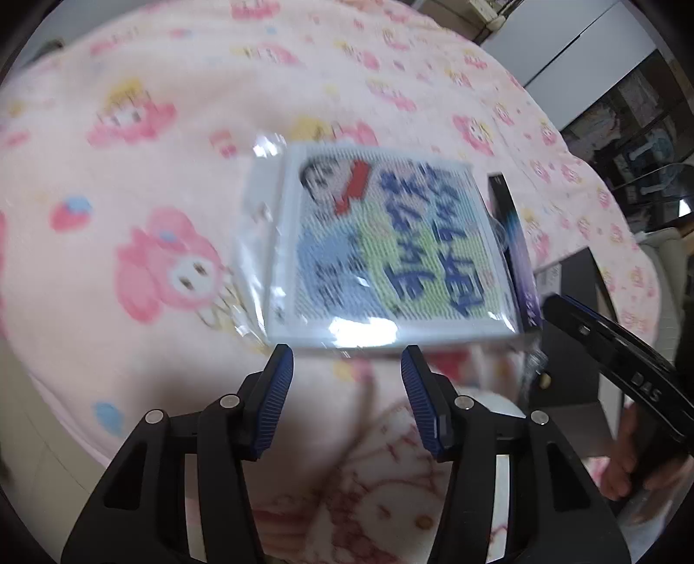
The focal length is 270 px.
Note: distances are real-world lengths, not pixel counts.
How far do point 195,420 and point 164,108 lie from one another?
24.3 centimetres

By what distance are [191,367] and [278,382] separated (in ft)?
0.268

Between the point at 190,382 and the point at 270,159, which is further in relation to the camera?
the point at 270,159

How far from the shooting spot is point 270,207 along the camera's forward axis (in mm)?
183

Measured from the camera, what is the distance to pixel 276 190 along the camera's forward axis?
190 mm

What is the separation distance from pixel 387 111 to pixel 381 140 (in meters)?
0.049

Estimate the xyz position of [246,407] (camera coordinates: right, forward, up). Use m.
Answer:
(-0.030, 0.071, -0.038)

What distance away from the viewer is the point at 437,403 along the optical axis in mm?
72

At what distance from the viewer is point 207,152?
0.167 m

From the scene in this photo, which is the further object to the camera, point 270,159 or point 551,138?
point 551,138

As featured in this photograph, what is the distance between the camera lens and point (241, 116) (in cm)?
19.4

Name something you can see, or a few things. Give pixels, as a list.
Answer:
- flat cartoon-print packet (391, 252)

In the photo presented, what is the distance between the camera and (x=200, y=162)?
0.524 feet

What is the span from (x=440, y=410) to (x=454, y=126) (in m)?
0.426

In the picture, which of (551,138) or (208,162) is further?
(551,138)

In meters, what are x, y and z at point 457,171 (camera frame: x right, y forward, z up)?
(0.111, 0.229, 0.110)

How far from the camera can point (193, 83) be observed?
0.172 m

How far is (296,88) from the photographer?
0.217m
